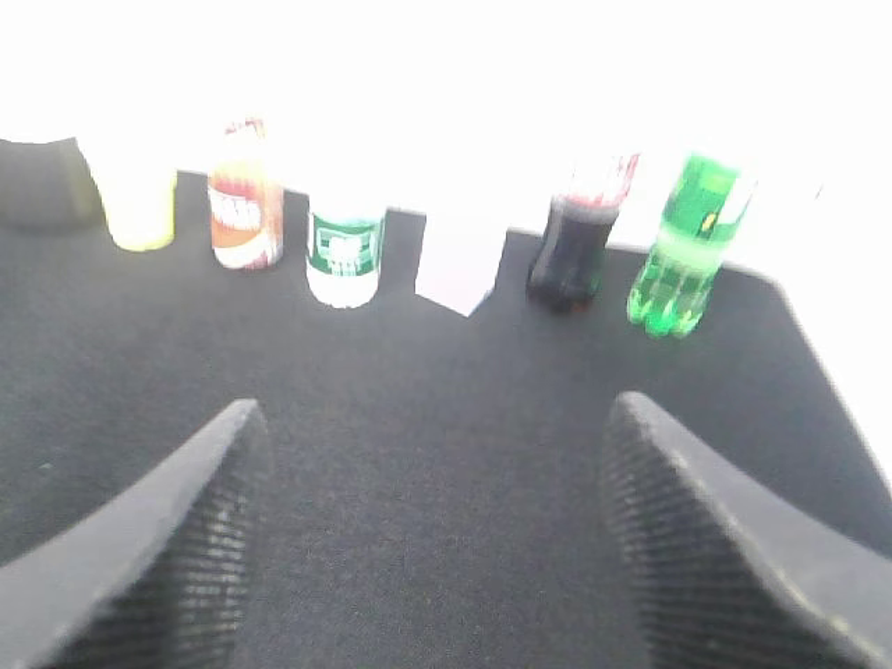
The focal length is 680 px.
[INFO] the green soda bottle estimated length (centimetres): 15.2
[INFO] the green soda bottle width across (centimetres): 5.2
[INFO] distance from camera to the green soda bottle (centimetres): 52.2
